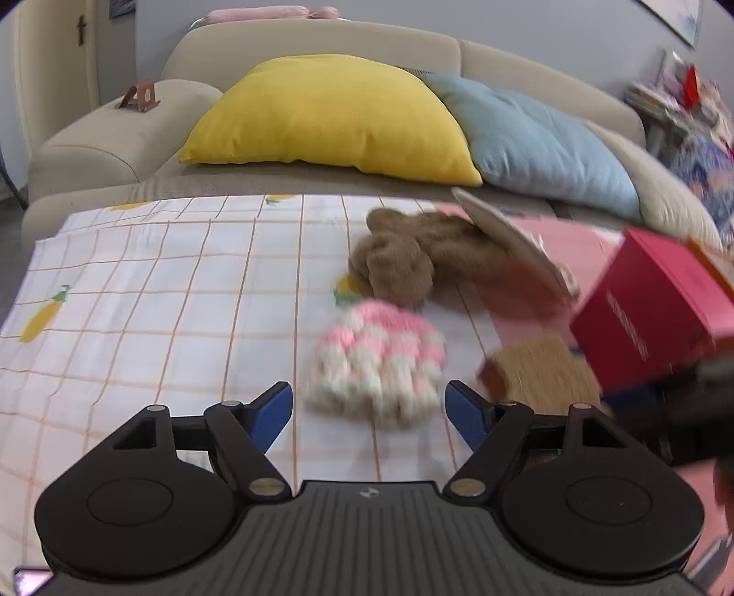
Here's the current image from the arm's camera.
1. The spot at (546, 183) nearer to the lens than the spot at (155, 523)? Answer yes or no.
No
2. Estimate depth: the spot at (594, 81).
104.0cm
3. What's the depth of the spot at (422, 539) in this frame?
4.6cm
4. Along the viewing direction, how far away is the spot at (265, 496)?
5.7cm
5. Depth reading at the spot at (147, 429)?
7.7cm
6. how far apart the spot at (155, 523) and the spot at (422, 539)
4.7cm
